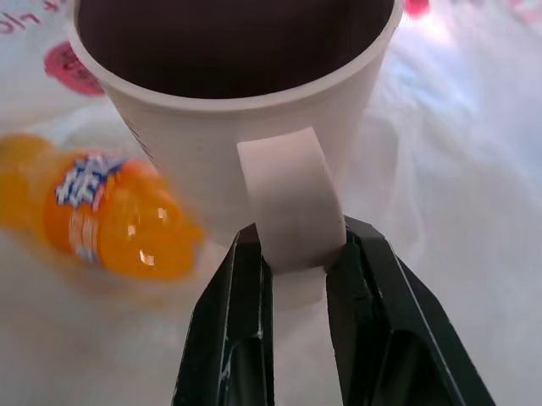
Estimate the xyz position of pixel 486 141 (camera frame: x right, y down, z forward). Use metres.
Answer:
(0.153, -0.042, 0.229)

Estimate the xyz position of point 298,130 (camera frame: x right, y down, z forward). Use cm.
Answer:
(0.7, -1.6, 7.2)

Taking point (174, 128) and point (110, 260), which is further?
point (110, 260)

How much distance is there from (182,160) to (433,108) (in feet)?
0.725

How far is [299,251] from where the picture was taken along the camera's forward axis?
0.070m

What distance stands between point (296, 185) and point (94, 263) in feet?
0.464

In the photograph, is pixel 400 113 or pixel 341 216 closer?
pixel 341 216

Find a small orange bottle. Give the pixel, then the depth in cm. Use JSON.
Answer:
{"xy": [101, 216], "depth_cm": 16.1}

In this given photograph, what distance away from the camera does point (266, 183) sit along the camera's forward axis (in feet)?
0.218

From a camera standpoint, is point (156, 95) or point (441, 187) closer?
point (156, 95)

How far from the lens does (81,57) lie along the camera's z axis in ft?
0.238

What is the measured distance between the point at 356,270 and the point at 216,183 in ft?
0.146

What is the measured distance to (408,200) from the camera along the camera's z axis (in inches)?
8.32

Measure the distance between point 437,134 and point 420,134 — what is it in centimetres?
1.4

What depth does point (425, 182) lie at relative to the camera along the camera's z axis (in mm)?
218

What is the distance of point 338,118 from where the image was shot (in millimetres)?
78

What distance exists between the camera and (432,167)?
223 millimetres

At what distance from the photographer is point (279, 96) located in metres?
0.064
